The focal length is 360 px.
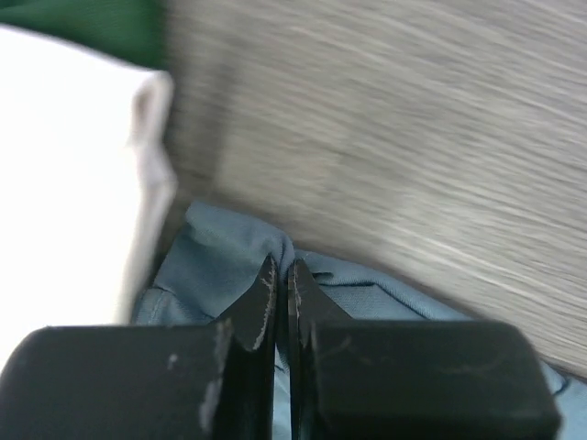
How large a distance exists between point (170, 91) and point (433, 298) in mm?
142

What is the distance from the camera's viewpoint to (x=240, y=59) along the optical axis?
0.136 metres

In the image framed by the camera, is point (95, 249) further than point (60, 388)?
Yes

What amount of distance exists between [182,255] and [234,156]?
4.8 centimetres

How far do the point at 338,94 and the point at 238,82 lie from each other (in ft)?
0.127

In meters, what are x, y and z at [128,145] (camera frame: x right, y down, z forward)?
(-0.048, -0.022, 0.103)

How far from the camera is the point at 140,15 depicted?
0.118 metres

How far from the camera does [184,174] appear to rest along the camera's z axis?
14.9 centimetres

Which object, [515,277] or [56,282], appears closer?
[56,282]

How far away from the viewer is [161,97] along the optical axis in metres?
0.109

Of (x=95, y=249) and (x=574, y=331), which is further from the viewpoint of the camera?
(x=574, y=331)

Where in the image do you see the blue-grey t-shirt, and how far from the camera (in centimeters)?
(221, 266), 15.5 centimeters

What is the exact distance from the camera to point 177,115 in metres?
0.142

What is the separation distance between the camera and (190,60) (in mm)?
137

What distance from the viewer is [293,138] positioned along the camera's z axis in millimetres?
144

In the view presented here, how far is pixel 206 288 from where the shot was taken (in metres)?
0.156

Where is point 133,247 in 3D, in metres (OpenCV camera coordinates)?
(-0.054, 0.008, 0.120)

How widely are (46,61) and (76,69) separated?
0.011 m
